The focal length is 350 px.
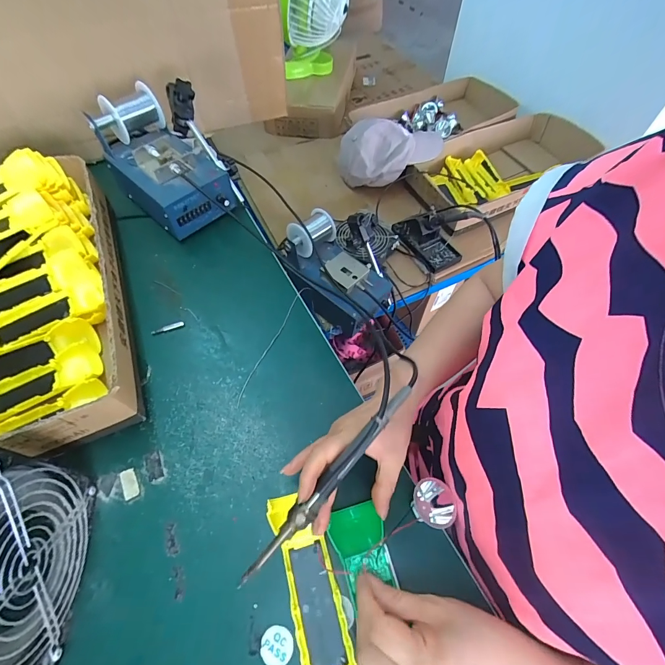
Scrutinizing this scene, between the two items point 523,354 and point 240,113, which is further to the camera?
point 240,113

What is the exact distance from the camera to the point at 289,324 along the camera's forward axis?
47.9cm

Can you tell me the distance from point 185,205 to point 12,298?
255mm

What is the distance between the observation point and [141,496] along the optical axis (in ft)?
1.19

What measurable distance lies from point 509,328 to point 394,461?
155 millimetres

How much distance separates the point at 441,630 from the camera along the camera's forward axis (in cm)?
24.8

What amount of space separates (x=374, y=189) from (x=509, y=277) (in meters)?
0.63

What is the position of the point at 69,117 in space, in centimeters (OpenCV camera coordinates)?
(-44.6, -36.5, 59.9)

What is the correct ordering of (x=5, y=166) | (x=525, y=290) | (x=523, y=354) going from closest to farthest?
(x=523, y=354), (x=525, y=290), (x=5, y=166)

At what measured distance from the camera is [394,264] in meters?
0.79

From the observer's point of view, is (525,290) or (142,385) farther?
(142,385)

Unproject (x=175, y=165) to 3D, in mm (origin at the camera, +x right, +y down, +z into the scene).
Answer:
(-232, -246, 521)

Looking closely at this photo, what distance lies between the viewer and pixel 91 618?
0.31 meters

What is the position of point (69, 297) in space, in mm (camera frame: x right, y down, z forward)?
(-332, -44, 446)

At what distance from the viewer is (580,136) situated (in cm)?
104.2

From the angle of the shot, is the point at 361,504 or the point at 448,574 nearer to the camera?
the point at 361,504

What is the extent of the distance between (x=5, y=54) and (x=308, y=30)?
841 mm

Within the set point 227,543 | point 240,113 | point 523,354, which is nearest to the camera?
point 523,354

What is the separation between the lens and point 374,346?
0.99 m

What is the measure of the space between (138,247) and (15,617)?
45.4 cm

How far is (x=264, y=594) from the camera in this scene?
0.32m

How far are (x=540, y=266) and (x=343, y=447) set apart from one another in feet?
0.73

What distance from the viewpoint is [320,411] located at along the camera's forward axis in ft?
1.36
